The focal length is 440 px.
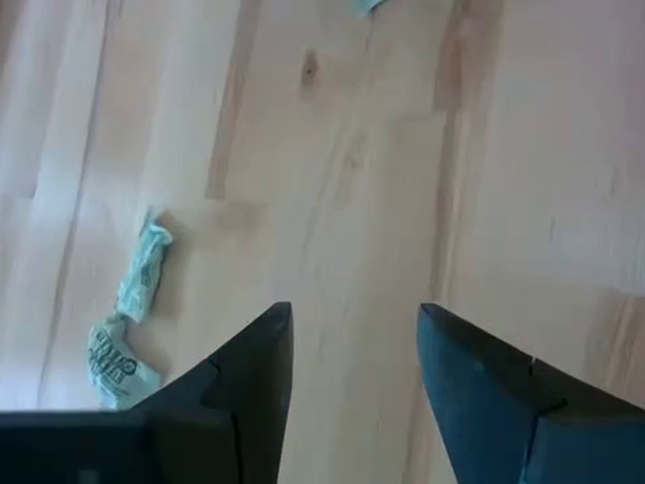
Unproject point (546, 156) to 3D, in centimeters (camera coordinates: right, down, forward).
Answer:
(8.6, -3.3, 16.8)

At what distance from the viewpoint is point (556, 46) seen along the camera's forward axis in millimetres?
172

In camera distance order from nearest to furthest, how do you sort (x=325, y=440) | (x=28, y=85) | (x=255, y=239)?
(x=325, y=440), (x=255, y=239), (x=28, y=85)

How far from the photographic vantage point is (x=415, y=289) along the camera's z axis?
177 millimetres

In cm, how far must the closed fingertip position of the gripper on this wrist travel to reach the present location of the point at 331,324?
8.0

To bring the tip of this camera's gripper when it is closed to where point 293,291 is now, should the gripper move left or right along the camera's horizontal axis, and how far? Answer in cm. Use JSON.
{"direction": "left", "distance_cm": 2.2}

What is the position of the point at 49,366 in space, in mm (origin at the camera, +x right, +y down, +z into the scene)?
(-154, 70, 240)

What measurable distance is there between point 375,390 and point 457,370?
10.2 cm

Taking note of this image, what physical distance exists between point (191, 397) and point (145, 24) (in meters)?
0.260

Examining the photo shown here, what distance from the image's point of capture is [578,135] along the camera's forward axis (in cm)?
16.5

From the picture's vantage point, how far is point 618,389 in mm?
148

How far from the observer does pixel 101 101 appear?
10.14 inches

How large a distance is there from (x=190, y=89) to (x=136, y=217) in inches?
2.96

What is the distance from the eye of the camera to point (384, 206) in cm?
18.7

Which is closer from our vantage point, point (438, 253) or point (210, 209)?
point (438, 253)

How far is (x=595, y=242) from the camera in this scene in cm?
15.7

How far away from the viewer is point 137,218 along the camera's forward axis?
23.4 centimetres

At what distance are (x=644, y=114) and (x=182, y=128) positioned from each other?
0.207m

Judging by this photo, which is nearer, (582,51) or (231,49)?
(582,51)

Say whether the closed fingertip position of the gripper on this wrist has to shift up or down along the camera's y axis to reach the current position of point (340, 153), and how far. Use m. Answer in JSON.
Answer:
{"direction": "up", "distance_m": 0.060}

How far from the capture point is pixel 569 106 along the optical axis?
168mm

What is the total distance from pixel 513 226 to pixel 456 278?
30mm

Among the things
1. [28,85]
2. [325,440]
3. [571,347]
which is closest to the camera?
[571,347]

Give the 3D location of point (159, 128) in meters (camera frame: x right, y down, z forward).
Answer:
(-0.090, -0.063, 0.239)

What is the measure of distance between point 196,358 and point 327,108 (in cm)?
13.4

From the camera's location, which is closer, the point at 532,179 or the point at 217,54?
the point at 532,179

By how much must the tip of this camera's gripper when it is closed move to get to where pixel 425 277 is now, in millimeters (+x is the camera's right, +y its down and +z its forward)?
(33, -6, 67)
